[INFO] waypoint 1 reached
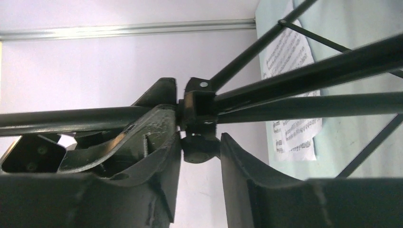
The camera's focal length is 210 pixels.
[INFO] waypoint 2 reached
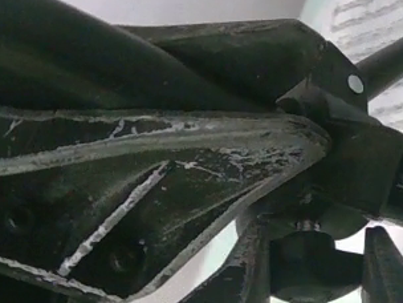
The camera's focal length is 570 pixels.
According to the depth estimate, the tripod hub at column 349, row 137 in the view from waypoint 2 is 129 mm from the camera.
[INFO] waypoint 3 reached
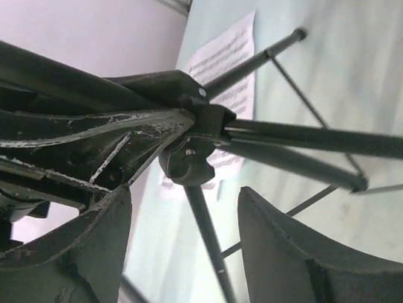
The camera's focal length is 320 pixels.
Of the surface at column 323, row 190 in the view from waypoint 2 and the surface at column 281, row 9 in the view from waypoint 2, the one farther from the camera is the surface at column 281, row 9 in the view from waypoint 2.
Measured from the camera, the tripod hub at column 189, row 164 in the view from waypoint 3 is 192 mm away.
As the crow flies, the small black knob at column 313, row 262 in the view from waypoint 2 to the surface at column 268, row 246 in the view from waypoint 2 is 13 mm.
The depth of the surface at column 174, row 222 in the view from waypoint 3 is 613 mm.
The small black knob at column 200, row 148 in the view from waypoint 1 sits 138 mm from the camera.
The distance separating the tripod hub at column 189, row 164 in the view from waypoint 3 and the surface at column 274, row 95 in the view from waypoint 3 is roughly 321 mm.
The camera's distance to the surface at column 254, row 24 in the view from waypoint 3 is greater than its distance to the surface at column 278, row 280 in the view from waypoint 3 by 476 mm.
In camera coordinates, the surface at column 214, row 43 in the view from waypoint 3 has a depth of 648 mm.
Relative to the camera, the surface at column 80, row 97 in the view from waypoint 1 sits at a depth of 733 mm.
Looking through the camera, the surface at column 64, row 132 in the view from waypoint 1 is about 162 mm away.
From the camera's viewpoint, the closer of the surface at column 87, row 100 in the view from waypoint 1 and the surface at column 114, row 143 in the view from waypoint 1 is the surface at column 114, row 143 in the view from waypoint 1.
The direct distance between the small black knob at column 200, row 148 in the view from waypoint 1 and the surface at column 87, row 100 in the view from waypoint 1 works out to 728 mm.
